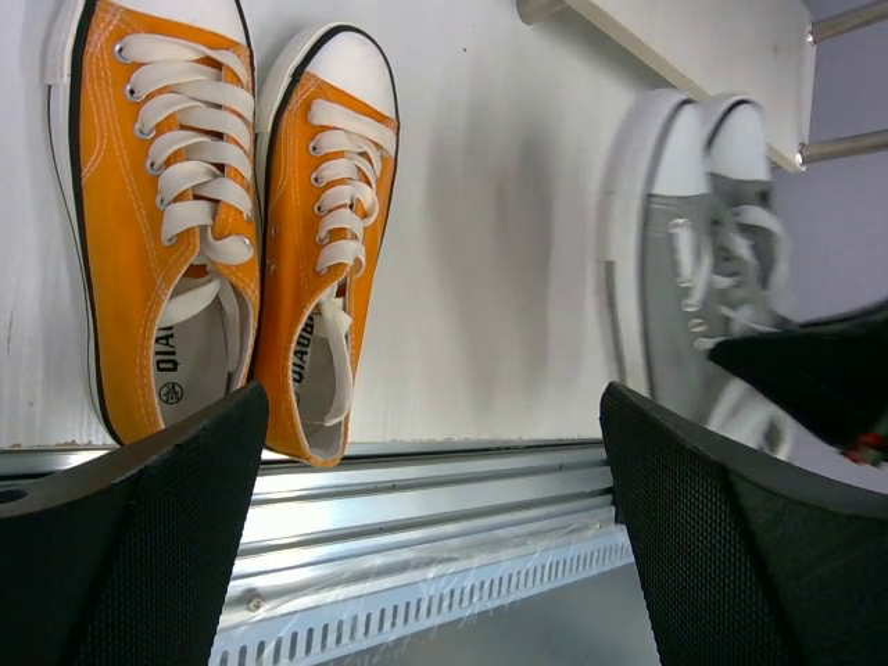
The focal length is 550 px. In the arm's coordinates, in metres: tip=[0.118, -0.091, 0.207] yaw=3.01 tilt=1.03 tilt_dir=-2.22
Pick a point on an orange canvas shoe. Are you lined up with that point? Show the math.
Orange canvas shoe: at (149, 75)
Where the gripper would land if lowered vertically: (245, 367)
Error right in the picture ≈ -0.038 m
Error up in the picture ≈ 0.129 m
Picture right, in the arm's axes = (cos(yaw), sin(yaw)) = (cos(3.01), sin(3.01)) = (-0.991, 0.131)
Picture up, in the arm's axes = (-sin(yaw), cos(yaw)) = (-0.131, -0.991)
Move = error right × picture right + error up × picture up = -0.038 × (-0.991, 0.131) + 0.129 × (-0.131, -0.991) = (0.021, -0.133) m
Goal = tip + move = (0.118, -0.091) + (0.021, -0.133) = (0.139, -0.224) m
Length of the move = √(0.021² + (-0.133)²) = 0.135 m
Lined up (within 0.02 m)? 0.135 ≥ 0.02, so no
